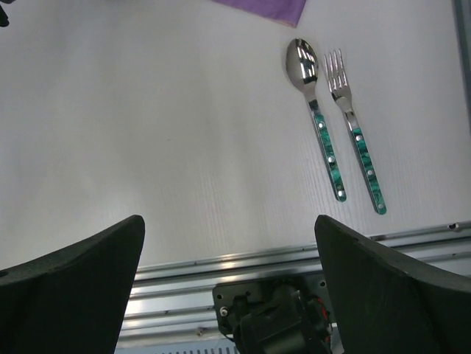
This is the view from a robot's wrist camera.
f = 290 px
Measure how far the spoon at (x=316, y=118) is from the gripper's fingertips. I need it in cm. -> 27cm
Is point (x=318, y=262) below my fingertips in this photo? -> yes
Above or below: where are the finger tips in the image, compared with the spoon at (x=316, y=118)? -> below
